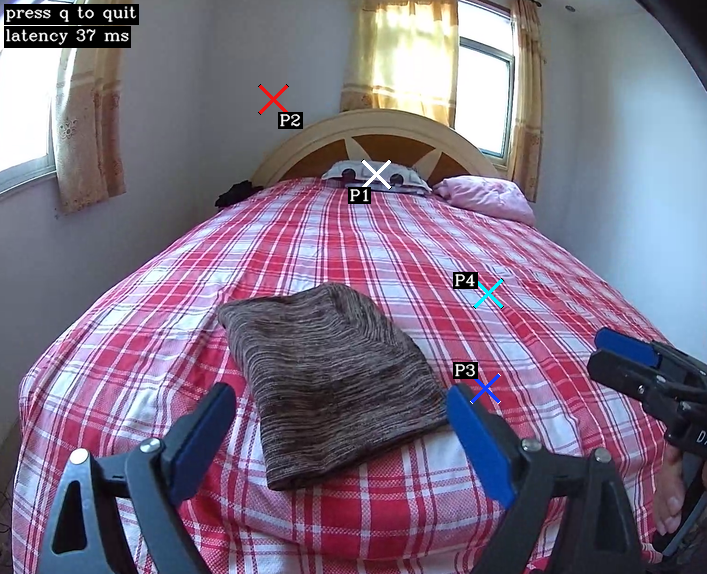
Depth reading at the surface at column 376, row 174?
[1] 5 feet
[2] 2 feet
1
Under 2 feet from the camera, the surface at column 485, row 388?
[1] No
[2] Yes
2
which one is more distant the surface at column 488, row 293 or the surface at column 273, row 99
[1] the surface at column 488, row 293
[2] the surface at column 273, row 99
2
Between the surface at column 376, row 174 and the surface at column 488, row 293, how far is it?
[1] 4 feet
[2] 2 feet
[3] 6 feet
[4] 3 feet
1
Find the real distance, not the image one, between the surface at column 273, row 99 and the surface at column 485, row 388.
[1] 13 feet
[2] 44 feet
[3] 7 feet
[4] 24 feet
3
